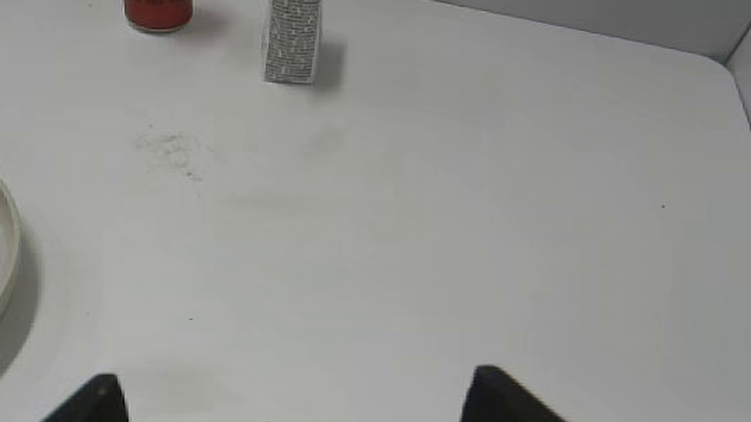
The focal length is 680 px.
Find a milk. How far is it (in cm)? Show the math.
Position in the image: (292, 32)
Edge pixels: (267, 24), (321, 31)
Apparent span = sqrt((321 - 267)^2 + (31 - 24)^2) = 54 px
Real span ≈ 4.1 cm
Depth = focal length * real span / apparent span = 680 * 4.1 / 54 = 51.6 cm
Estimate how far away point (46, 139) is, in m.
0.51
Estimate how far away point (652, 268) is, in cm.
43.4
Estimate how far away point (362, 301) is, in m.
0.41
